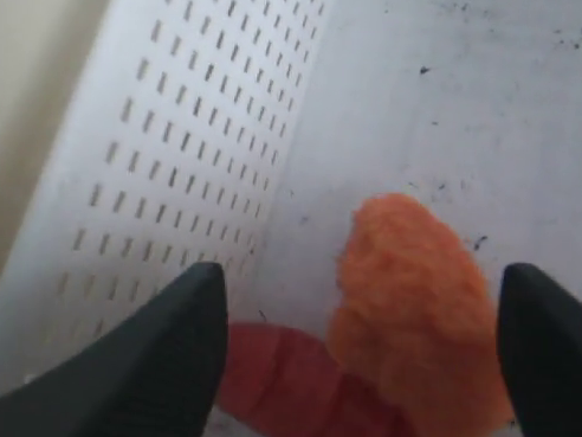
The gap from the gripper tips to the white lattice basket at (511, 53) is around eleven centimetres.
